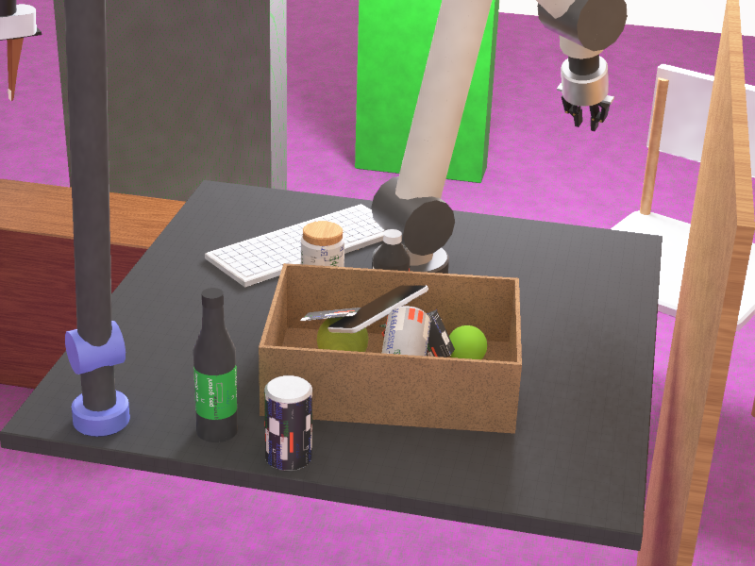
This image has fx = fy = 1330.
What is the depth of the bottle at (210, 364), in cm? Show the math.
Real size ~ 5.8 cm
Edge pixels: (193, 365), (235, 364)
Apparent size = sqrt((235 - 193)**2 + (365 - 364)**2) = 42 px
Depth = focal length * real size / apparent size = 1330 * 5.8 / 42 = 183.7 cm
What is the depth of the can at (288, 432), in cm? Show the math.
Real size ~ 13.4 cm
Edge pixels: (288, 375), (288, 471)
Apparent size = 471 - 375 = 96 px
Depth = focal length * real size / apparent size = 1330 * 13.4 / 96 = 185.6 cm
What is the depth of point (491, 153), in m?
4.862
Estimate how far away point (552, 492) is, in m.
1.847
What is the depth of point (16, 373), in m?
3.417
